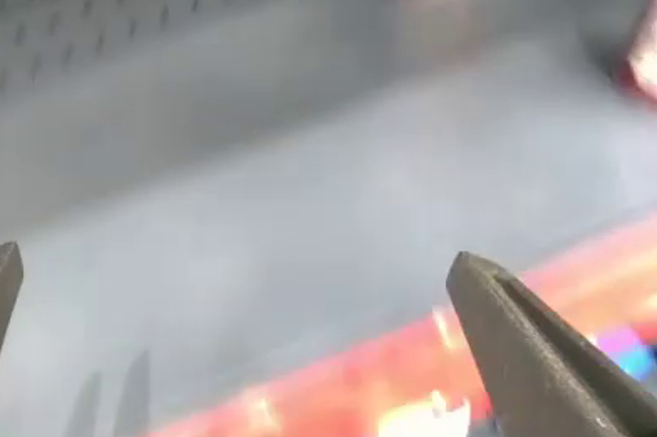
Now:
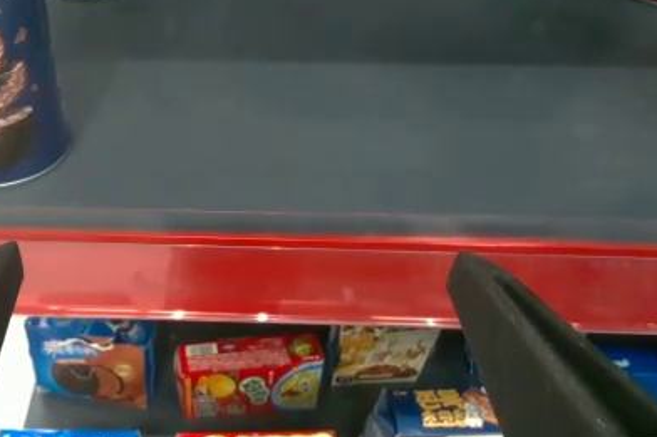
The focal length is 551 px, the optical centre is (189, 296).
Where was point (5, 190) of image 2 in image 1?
out of view
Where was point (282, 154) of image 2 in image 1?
[111, 355]
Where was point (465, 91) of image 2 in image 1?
[268, 187]
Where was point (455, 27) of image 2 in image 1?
[239, 103]
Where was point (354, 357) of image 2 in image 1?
hidden
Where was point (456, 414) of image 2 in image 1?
hidden
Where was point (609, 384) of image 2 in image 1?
on the gripper
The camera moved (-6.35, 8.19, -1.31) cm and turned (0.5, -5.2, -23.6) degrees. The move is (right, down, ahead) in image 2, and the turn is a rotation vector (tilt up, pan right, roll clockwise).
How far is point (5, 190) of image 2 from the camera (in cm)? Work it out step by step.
Same point in image 1: out of view, so can't triangulate
Estimated depth ≈ 23.6 cm
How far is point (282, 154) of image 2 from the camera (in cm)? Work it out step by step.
Same point in image 1: (111, 355)
Lens distortion: small
With the camera's turn undone = (111, 355) rotated by (-0.5, 5.2, 23.6) degrees = (142, 333)
Disparity in y = 333 − 154 = 179 px
Pixels from centre = 333 − 296 = 37 px
Depth = (focal length × move down − pixels from centre × move ahead) / disparity = (551 × 8.19 − 37 × (-1.31)) / 179 = (4512.69 − (-48.47)) / 179 = 4561.16 / 179 = 25.5 cm
